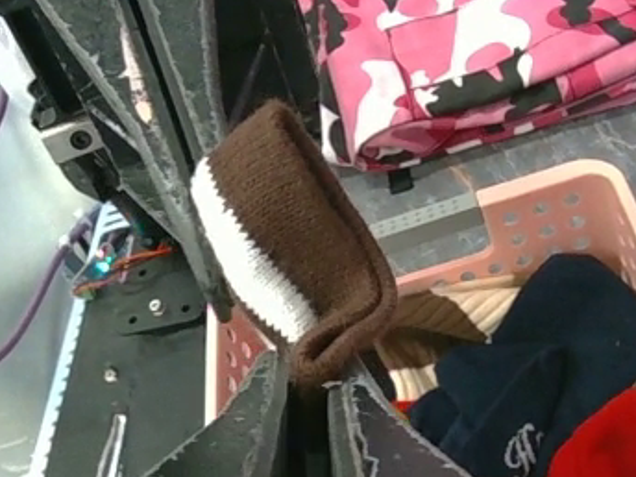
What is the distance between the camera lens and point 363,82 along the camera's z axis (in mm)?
545

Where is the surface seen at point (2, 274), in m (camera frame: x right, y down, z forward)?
(-0.251, 0.029, 0.635)

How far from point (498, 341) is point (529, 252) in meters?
0.050

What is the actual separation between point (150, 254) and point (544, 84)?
0.286 m

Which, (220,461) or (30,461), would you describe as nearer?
(220,461)

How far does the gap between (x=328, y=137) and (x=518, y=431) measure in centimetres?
27.1

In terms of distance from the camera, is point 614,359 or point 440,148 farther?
point 440,148

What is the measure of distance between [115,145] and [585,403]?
241mm

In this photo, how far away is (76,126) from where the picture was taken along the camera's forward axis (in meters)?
0.221

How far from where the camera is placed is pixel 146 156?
0.539ft

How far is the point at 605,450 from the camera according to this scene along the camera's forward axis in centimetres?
32.2

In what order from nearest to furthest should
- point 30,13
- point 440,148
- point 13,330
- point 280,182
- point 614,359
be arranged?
point 280,182 < point 30,13 < point 614,359 < point 440,148 < point 13,330

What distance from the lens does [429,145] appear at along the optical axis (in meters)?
0.522

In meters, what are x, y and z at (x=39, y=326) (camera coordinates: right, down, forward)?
(-0.202, 0.064, 0.579)

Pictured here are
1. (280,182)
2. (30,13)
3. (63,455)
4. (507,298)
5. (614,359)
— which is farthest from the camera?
(63,455)

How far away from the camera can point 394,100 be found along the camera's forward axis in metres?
0.523

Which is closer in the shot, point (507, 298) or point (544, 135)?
point (507, 298)

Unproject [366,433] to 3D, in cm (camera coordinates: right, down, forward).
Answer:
(0.6, 2.5, 10.0)

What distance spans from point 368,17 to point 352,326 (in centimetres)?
48.7

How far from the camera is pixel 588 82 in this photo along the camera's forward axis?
0.487 metres

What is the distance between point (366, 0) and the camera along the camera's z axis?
601 millimetres

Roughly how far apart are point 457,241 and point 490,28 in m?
0.201

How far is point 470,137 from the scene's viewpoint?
51.9 cm
